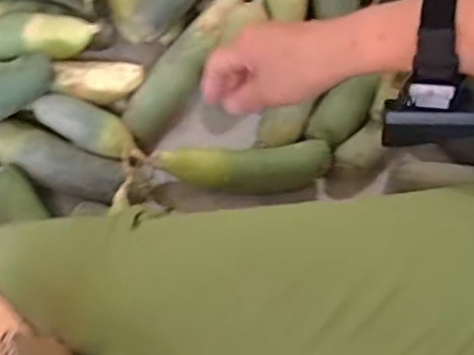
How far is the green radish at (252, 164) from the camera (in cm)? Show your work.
Edges: (152, 165), (332, 152)
Real span ≈ 22.5 cm
Apparent span = √((332 − 152)² + (165 − 152)²) = 180 px
Focal length ≈ 590 px
Depth = focal length × real span ÷ apparent span = 590 × 22.5 ÷ 180 = 73.8 cm
